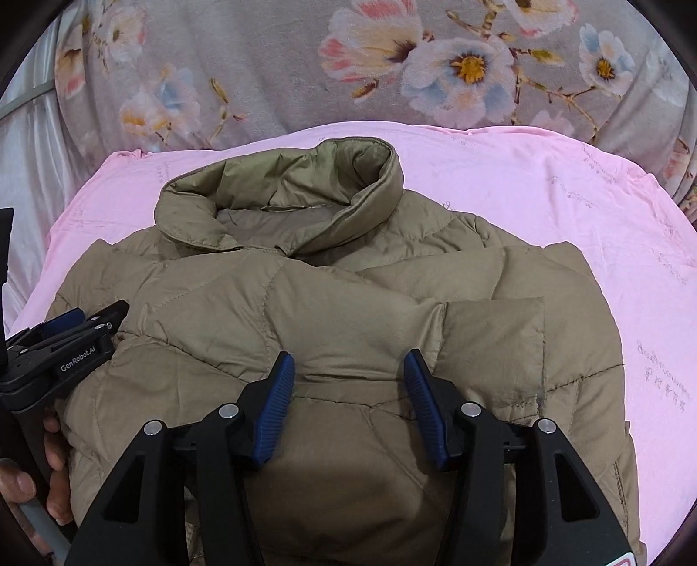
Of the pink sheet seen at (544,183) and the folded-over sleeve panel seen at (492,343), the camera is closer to the folded-over sleeve panel.
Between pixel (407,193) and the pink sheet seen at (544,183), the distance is 229 mm.
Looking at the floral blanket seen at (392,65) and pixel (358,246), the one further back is the floral blanket seen at (392,65).
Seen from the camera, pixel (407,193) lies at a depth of 232 mm.
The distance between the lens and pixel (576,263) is 139 mm.
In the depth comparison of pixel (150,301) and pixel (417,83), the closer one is pixel (150,301).
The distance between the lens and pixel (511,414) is 83 mm.
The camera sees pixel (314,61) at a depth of 330 mm.
